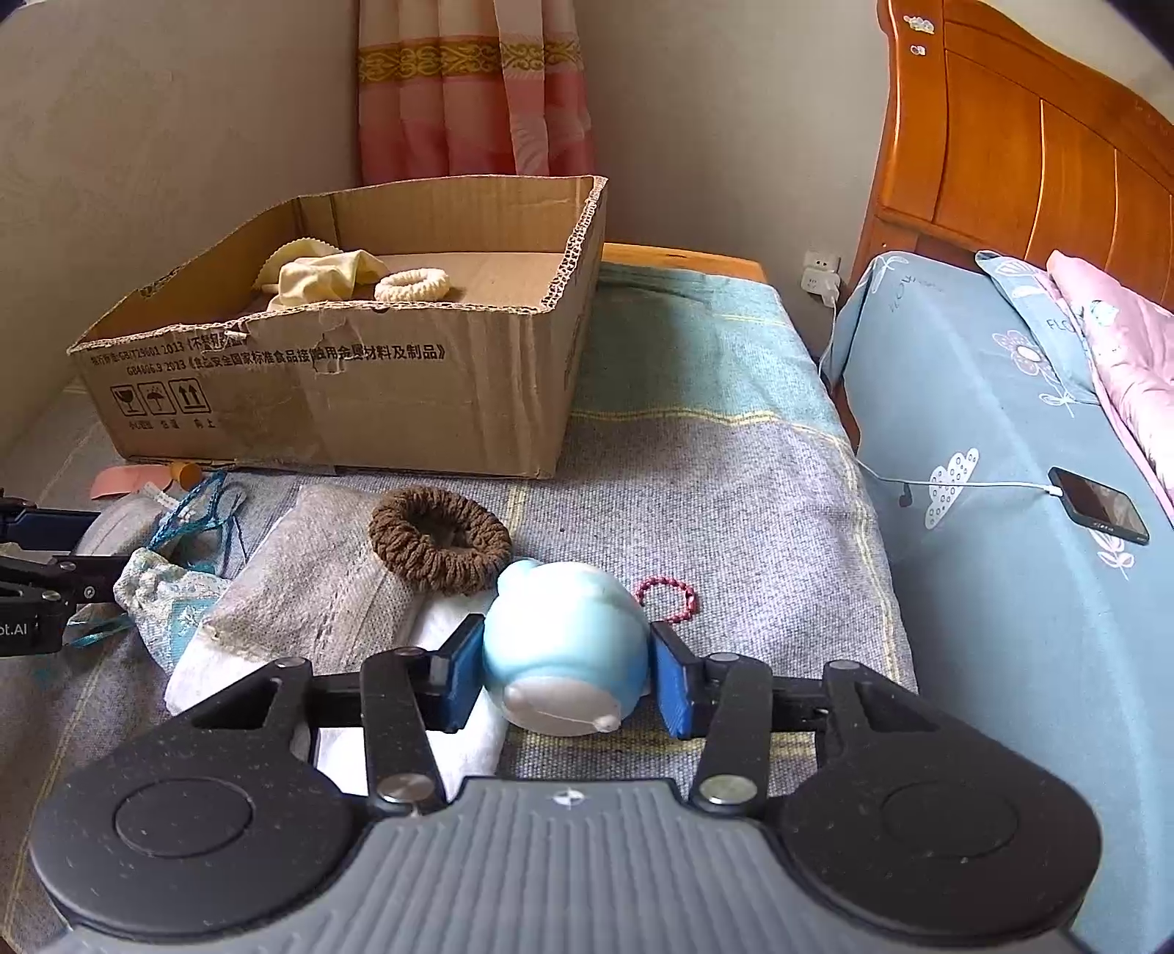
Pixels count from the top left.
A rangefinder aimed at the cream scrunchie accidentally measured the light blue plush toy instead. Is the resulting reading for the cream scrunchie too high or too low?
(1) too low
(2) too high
1
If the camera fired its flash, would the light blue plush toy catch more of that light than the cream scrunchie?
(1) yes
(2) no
1
